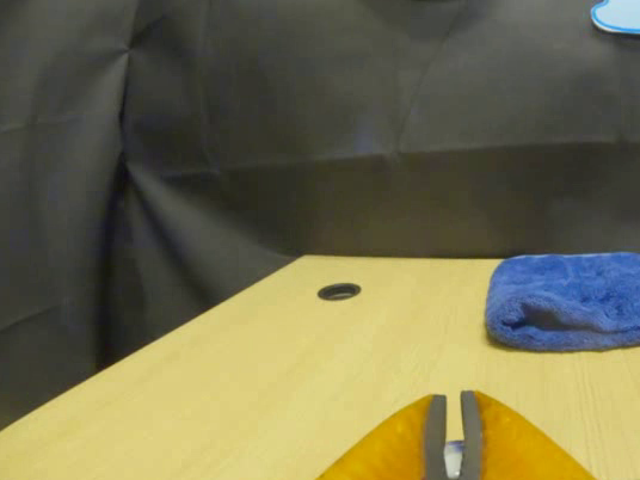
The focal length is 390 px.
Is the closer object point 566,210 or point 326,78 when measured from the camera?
point 566,210

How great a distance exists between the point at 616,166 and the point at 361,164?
390 millimetres

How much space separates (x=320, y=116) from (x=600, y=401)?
571mm

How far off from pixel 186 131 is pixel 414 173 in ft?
1.484

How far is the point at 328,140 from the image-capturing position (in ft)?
1.969

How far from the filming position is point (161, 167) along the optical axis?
74.3 centimetres

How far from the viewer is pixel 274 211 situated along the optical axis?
699mm

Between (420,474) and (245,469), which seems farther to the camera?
(245,469)

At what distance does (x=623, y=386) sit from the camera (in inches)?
7.69

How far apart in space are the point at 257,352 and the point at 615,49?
639 millimetres

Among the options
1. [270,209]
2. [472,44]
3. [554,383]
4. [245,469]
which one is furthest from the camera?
[270,209]

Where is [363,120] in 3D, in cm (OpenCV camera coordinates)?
(5.9, -21.0, 56.7)

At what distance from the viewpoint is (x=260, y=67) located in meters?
0.602

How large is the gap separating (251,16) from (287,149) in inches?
11.65

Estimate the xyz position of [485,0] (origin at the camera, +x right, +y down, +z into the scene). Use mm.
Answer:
(212, -414, 431)

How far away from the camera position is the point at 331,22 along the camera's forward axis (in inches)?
20.98

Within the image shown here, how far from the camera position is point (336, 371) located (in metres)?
0.319

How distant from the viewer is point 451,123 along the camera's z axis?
1.667 ft

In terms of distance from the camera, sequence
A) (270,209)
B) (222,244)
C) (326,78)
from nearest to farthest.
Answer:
(326,78), (270,209), (222,244)

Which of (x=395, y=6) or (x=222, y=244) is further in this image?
(x=222, y=244)

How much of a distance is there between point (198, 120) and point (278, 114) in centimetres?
17.7

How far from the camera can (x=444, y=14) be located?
0.464 meters

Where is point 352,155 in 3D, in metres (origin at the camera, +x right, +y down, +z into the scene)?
(0.048, -0.150, 0.593)
